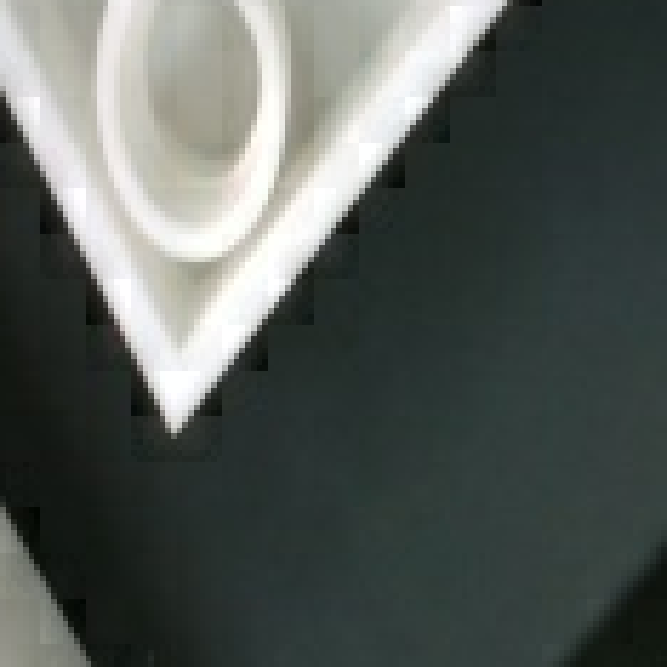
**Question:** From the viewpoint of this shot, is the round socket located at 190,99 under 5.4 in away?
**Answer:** No

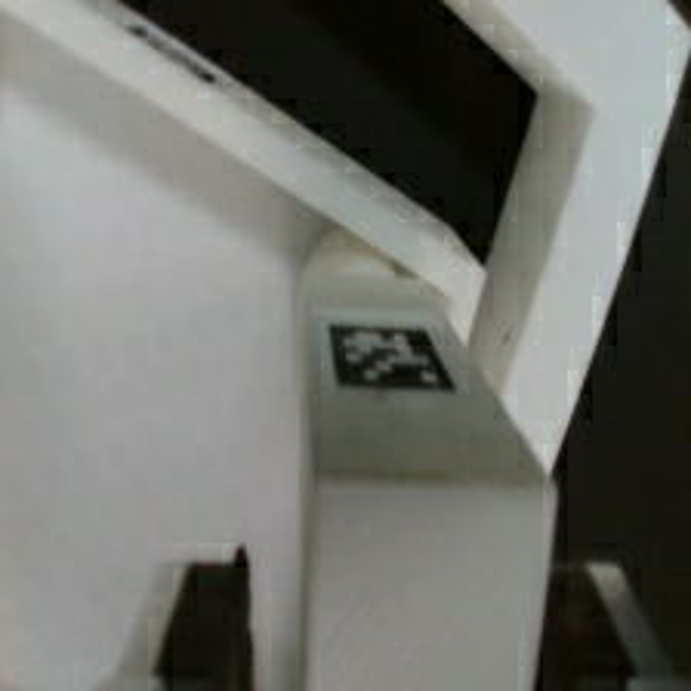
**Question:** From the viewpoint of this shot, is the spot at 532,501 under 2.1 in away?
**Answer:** No

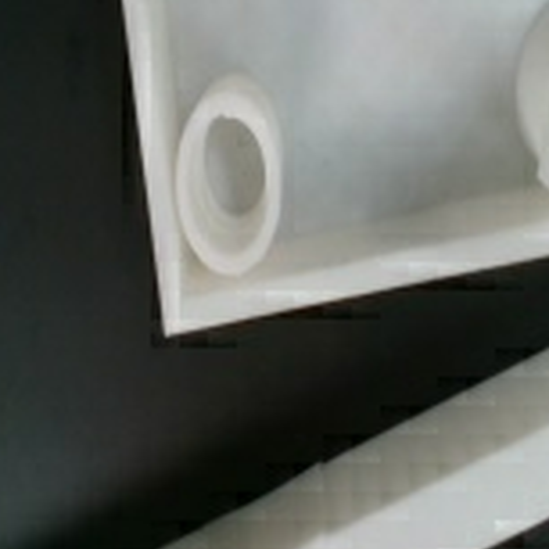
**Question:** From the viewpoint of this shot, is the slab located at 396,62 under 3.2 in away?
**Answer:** No

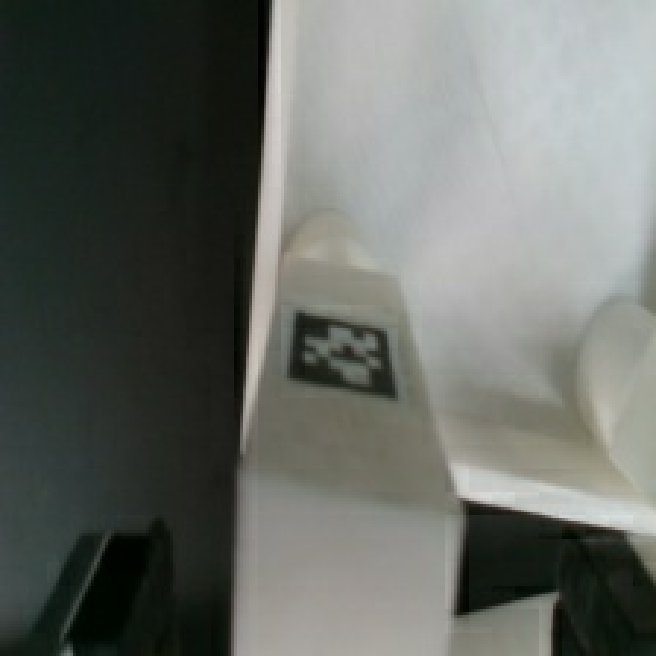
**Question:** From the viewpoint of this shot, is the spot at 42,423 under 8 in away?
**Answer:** Yes

